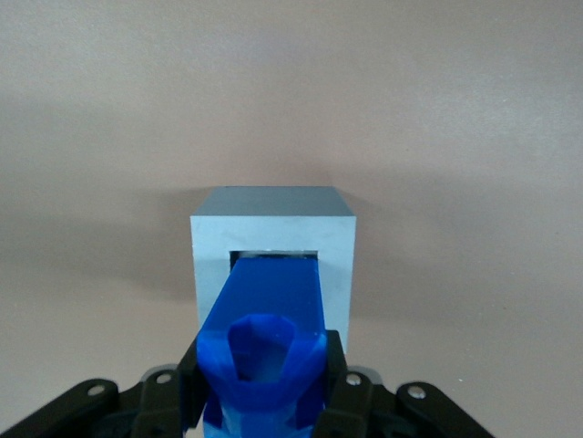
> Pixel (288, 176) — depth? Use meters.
0.266 meters
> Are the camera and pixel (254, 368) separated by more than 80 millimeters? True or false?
true
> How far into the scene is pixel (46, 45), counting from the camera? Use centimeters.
23.1 centimeters
